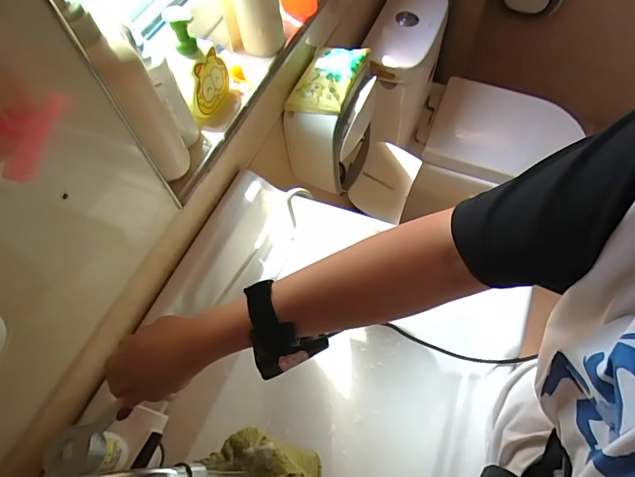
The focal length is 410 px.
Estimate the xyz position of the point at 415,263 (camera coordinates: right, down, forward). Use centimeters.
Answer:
(7.6, 1.9, 31.4)

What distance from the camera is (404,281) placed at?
321 mm

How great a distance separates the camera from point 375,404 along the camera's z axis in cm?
62.5

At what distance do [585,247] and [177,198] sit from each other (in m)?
0.453

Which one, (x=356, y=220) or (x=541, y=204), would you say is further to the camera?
(x=356, y=220)

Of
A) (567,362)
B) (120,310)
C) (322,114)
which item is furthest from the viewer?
(322,114)

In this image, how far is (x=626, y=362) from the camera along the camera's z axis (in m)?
0.224

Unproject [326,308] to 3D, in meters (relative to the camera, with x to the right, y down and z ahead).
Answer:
(0.008, 0.055, 0.335)

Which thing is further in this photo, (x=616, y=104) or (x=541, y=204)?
(x=616, y=104)

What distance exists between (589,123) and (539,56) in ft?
1.222

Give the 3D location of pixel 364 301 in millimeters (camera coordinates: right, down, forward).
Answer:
(38, 50, 329)

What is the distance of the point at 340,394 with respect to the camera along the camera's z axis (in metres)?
0.644

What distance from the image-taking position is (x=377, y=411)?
0.622 metres

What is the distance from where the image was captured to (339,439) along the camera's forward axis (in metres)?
0.625

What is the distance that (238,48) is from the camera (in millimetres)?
685

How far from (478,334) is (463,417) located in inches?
4.16

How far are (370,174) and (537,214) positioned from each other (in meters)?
0.678

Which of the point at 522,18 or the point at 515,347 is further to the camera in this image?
the point at 522,18

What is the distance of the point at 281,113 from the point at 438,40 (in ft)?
1.792

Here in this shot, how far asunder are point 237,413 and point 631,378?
0.628 meters

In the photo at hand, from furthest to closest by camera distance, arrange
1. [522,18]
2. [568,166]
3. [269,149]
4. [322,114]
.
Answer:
[522,18] > [269,149] > [322,114] > [568,166]

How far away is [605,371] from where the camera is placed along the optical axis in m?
0.240

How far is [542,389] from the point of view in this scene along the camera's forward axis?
0.317 metres
